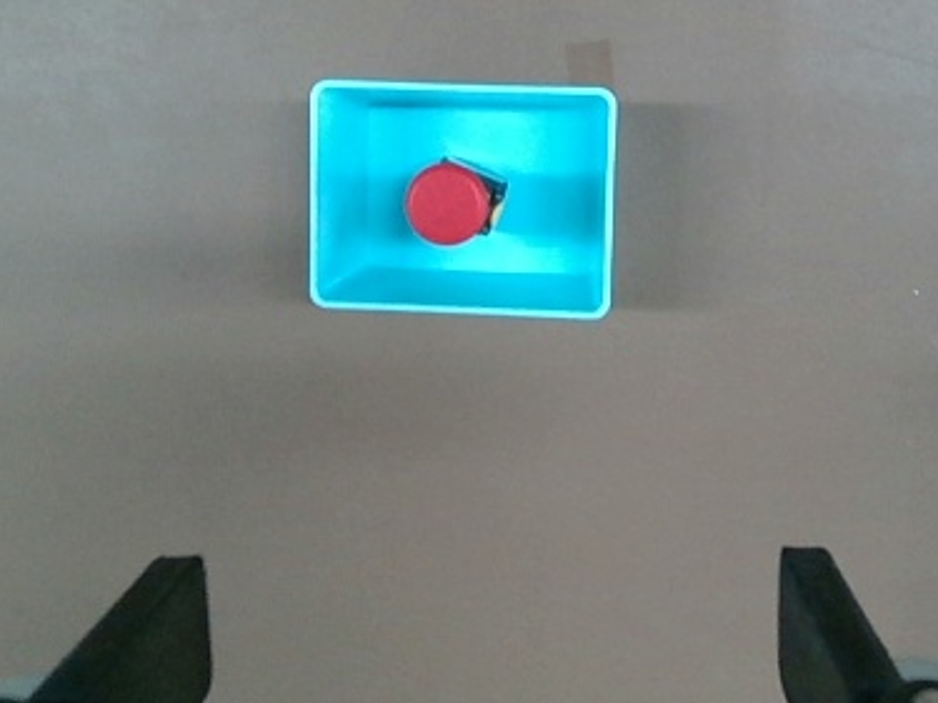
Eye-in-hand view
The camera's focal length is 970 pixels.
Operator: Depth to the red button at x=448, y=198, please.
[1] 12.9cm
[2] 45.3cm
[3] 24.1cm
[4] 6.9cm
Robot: 2
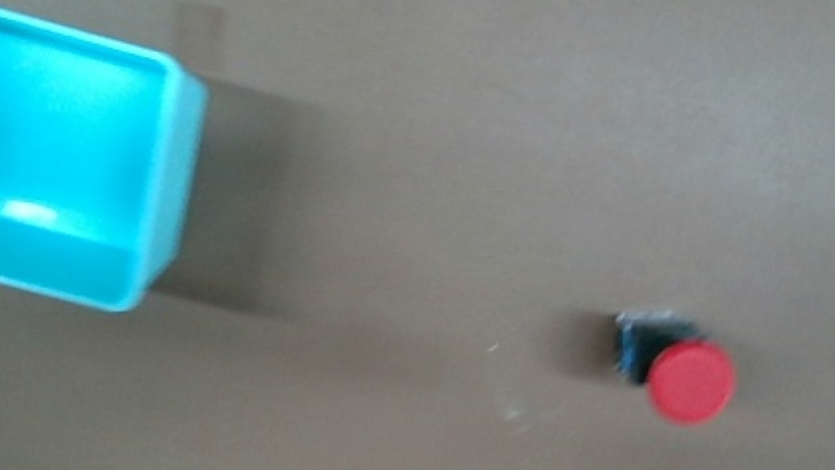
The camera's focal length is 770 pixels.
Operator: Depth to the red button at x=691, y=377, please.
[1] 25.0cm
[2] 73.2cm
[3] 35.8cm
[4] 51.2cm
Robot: 3
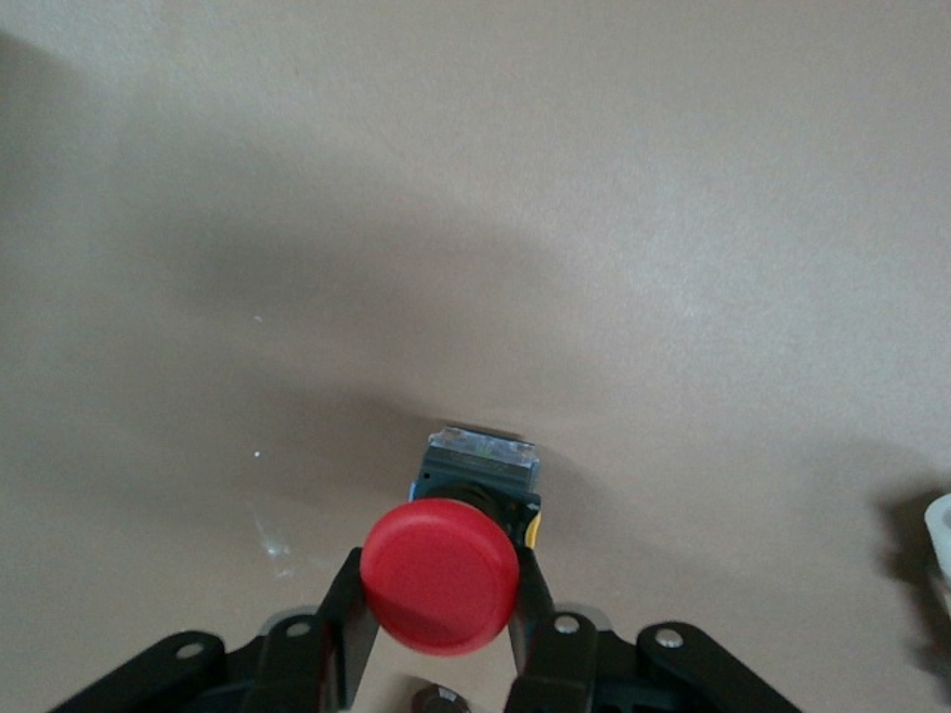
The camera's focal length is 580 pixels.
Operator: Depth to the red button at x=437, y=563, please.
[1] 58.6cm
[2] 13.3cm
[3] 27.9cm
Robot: 2
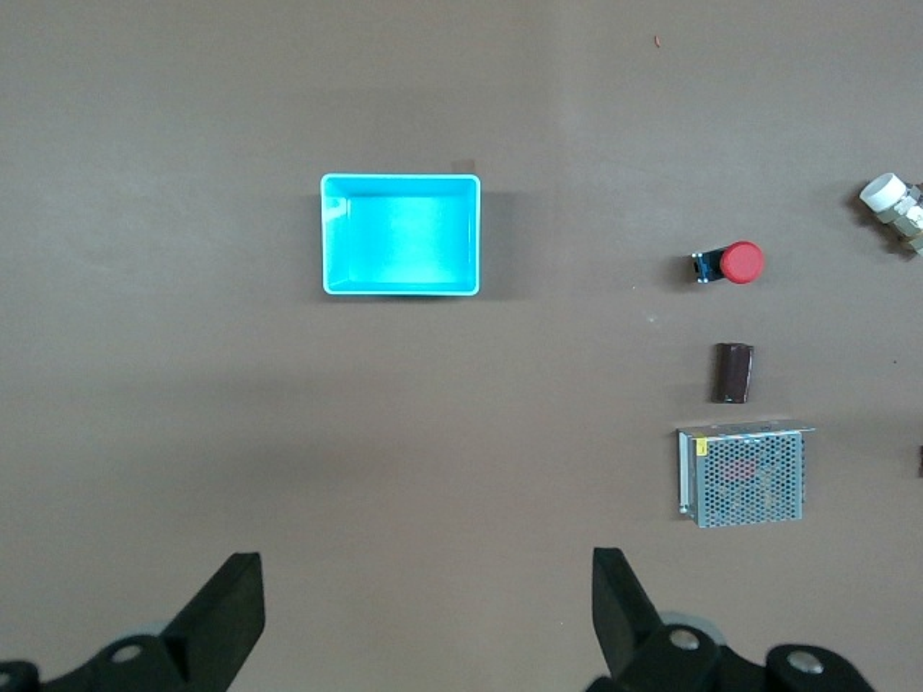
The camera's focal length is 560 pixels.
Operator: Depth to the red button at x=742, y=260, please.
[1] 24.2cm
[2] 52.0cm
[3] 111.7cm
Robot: 2
